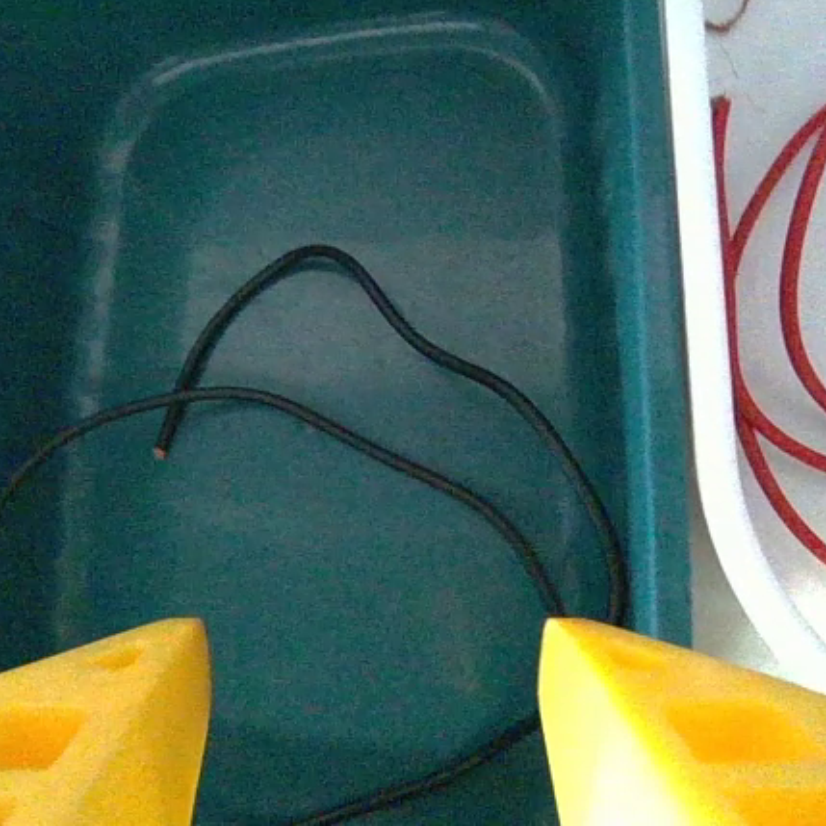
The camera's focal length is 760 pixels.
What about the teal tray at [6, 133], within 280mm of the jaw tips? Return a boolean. true
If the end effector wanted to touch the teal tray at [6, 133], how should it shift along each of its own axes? 93mm left, 44mm up, 131mm forward
